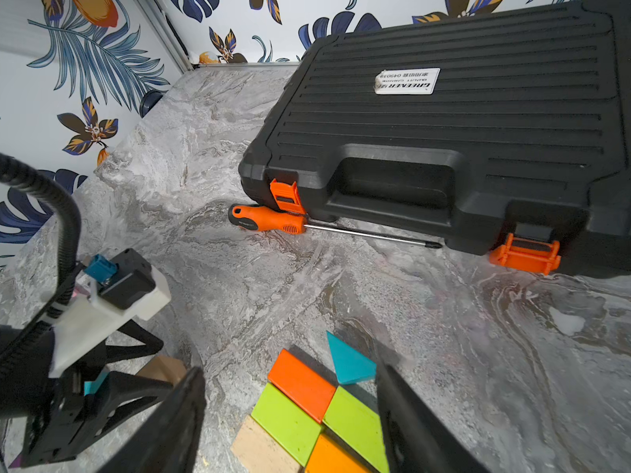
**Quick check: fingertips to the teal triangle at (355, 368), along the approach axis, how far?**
Roughly 8.7 centimeters.

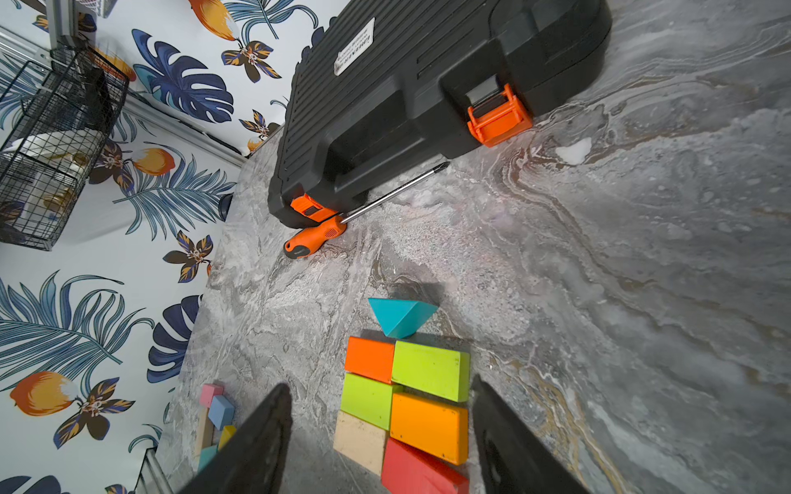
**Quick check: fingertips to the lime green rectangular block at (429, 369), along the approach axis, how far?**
Roughly 8.2 centimeters.

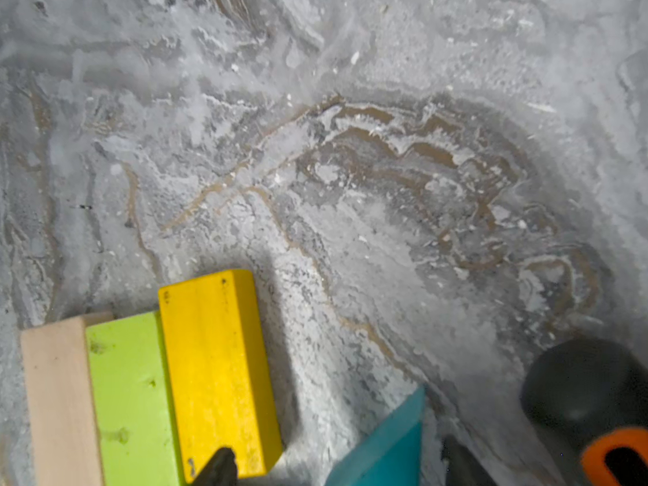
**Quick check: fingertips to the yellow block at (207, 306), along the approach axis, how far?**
Roughly 3.8 centimeters.

